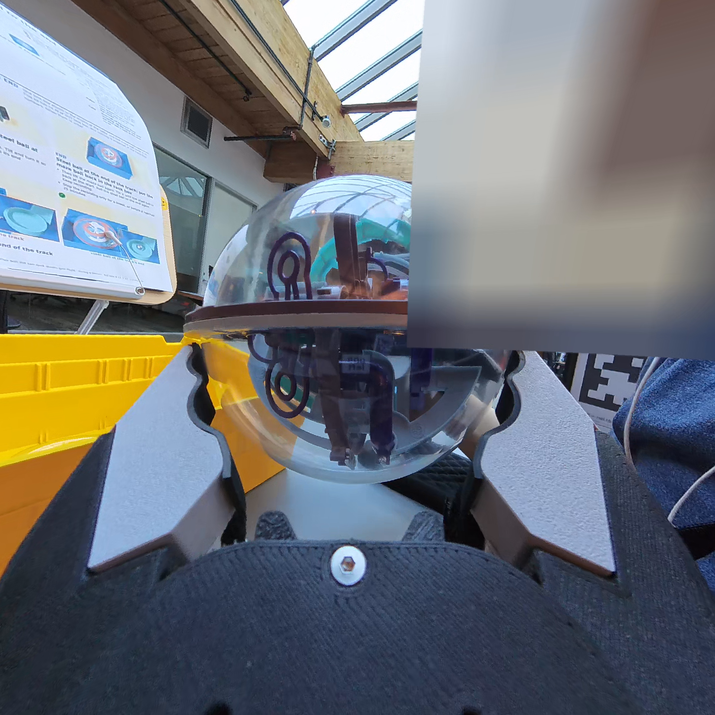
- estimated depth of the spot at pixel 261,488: 0.286 meters.
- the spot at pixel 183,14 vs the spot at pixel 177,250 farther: The spot at pixel 177,250.
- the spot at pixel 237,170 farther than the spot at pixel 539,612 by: 4.770 meters.
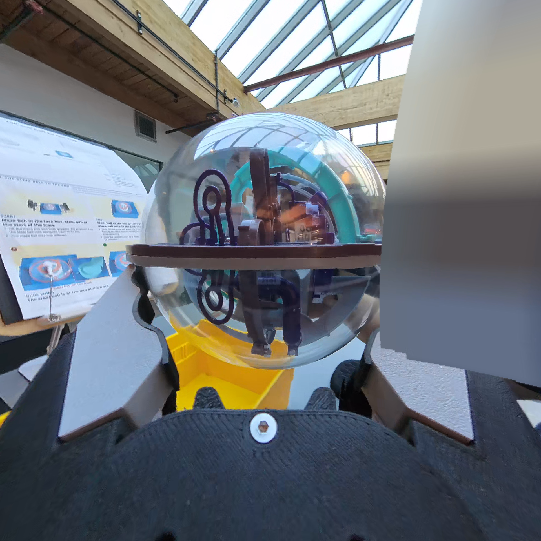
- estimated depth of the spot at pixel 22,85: 2.810 meters.
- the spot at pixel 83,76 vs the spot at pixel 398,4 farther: The spot at pixel 398,4.
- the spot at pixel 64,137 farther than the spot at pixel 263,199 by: 0.423 meters.
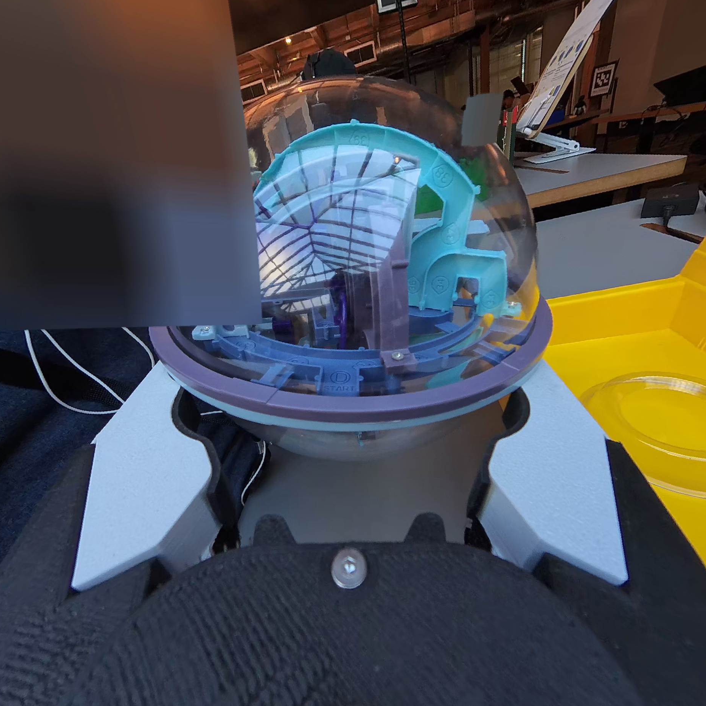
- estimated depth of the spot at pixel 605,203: 0.722 meters.
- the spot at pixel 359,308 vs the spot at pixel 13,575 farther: The spot at pixel 359,308.
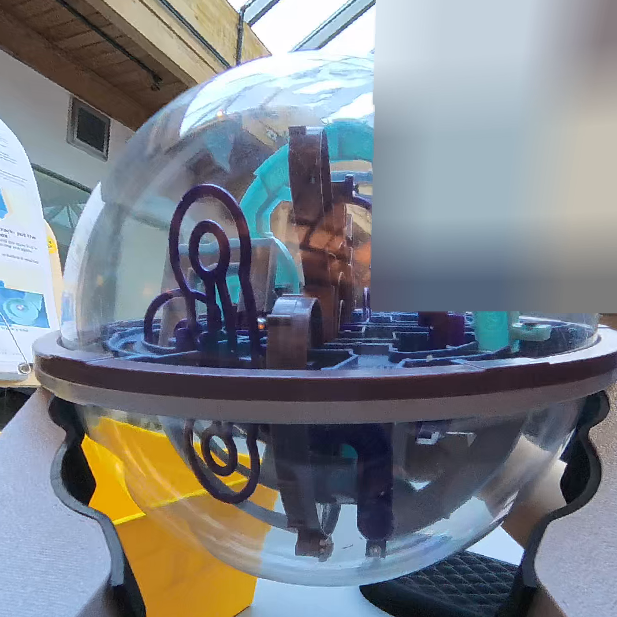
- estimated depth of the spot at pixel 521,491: 0.100 meters.
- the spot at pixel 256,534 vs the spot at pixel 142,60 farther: The spot at pixel 142,60.
